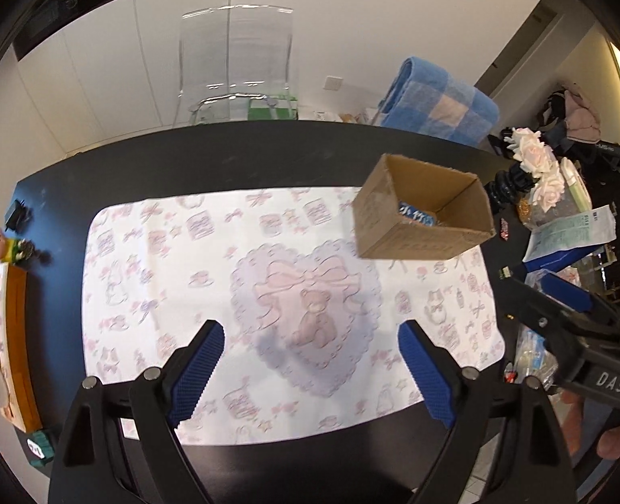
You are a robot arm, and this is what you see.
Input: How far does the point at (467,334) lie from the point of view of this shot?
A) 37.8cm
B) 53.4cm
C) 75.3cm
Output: A
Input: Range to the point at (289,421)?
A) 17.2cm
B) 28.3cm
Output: B
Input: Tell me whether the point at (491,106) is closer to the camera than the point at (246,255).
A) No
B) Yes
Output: A
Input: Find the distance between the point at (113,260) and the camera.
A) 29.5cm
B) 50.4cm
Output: A
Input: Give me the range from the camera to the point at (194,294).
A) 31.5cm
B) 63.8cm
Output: A
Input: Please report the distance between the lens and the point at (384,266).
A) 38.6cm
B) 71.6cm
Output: A
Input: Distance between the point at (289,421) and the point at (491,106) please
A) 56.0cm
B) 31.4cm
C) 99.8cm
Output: C
